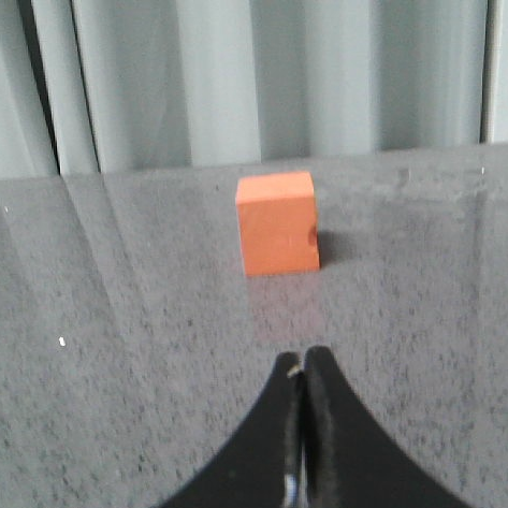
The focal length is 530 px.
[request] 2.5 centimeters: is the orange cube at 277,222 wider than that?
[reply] yep
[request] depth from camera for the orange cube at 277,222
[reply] 15.7 inches or so.
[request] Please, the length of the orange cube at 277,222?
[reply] around 3.3 inches
